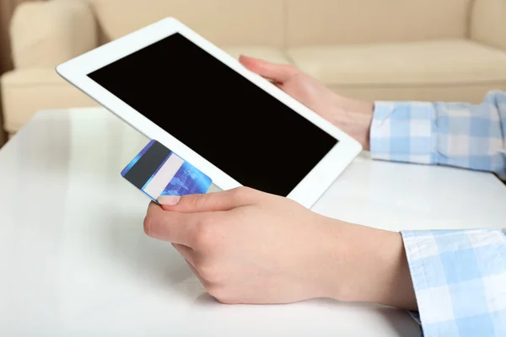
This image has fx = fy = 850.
> For this image, determine the depth of the plaid shirt sleeve located at (443, 133).
97.9 centimeters
